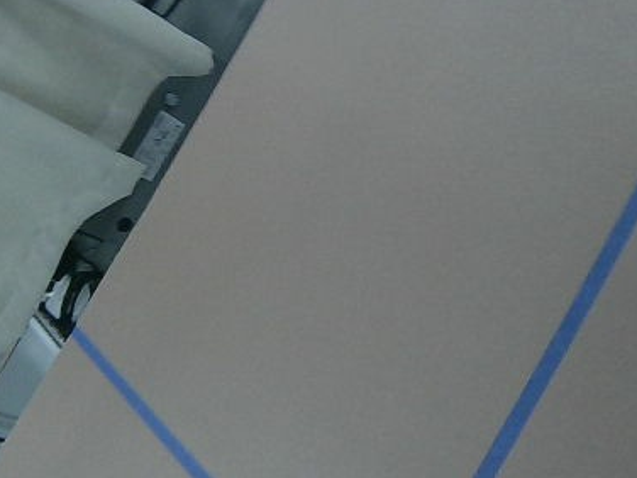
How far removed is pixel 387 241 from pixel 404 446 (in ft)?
0.418

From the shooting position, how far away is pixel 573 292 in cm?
40.0

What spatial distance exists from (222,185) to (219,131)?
5.7 cm

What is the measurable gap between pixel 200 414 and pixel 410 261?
18.4 cm

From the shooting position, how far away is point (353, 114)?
1.836 feet

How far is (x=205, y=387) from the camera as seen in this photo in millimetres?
548

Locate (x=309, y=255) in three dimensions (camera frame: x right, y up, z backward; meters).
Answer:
(-0.006, -0.011, -0.532)

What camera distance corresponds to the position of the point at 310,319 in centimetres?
51.0

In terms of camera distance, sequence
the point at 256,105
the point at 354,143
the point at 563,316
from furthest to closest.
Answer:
1. the point at 256,105
2. the point at 354,143
3. the point at 563,316

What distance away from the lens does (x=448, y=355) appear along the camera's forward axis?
434mm

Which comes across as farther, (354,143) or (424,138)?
(354,143)

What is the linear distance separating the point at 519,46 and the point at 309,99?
0.173 meters

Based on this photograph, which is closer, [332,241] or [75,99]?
[332,241]

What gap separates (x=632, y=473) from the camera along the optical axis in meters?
0.350

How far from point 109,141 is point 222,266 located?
0.752 m

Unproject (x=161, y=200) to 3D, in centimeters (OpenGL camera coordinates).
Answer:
(-13.3, 3.2, -66.7)

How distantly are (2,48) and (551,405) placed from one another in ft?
3.246

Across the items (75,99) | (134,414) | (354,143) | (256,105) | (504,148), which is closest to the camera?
(504,148)

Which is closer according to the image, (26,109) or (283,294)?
(283,294)

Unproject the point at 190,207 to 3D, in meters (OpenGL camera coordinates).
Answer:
(-0.104, 0.026, -0.640)

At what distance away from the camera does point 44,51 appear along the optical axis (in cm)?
115.2

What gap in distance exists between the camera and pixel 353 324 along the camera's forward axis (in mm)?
485

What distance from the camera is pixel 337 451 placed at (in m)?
0.457
